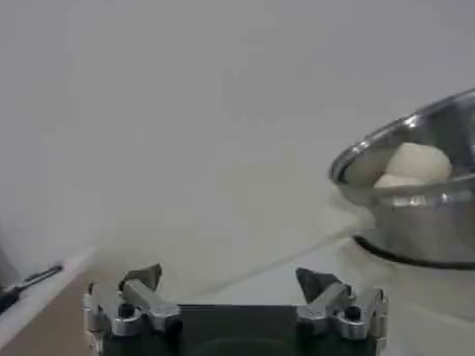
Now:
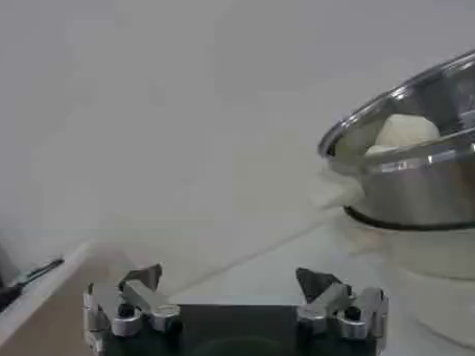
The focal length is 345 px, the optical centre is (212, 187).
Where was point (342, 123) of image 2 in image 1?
[354, 148]
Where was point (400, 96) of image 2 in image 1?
[412, 125]
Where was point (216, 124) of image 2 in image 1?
[224, 139]
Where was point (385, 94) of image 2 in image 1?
[398, 121]
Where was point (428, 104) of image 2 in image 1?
[440, 135]
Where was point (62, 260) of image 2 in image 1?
[61, 266]
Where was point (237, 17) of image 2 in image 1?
[251, 34]
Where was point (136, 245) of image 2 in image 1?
[136, 256]
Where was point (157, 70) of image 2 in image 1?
[168, 82]
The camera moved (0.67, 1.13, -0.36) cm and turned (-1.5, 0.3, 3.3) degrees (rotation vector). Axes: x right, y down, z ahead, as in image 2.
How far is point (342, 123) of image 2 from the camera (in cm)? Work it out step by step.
Same point in image 1: (354, 148)
Lens distortion: small
With the camera's turn undone = (354, 148) rotated by (1.5, -0.3, -3.3) degrees = (350, 131)
Parallax in x = 350 - 342 = 8 px, too small to triangulate
Depth ≈ 44.8 cm
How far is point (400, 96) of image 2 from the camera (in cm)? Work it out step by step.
Same point in image 1: (412, 125)
Lens distortion: small
With the camera's turn undone = (412, 125) rotated by (1.5, -0.3, -3.3) degrees = (407, 104)
Parallax in y = 104 - 96 = 8 px, too small to triangulate
Depth ≈ 45.7 cm
